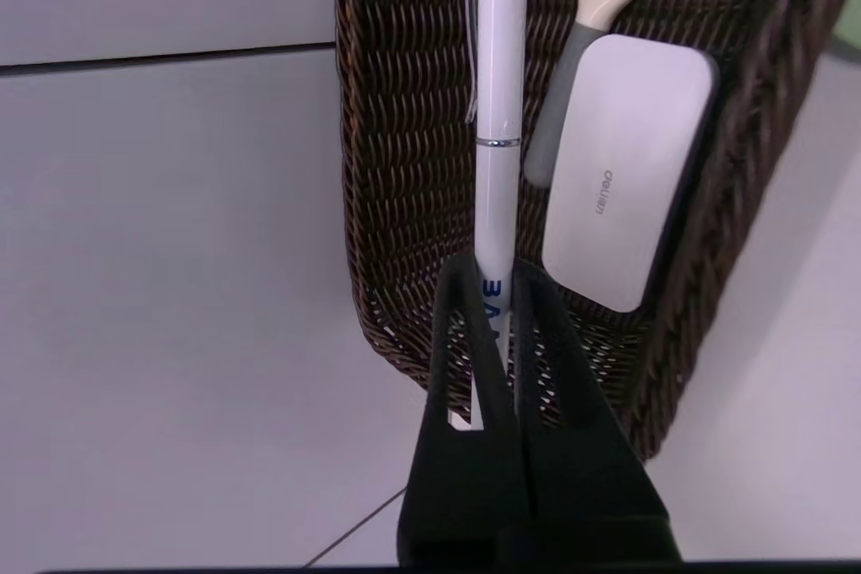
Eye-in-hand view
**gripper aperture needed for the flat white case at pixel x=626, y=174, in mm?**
59

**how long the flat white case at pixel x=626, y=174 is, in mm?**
122

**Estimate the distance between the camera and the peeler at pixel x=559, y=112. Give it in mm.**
251

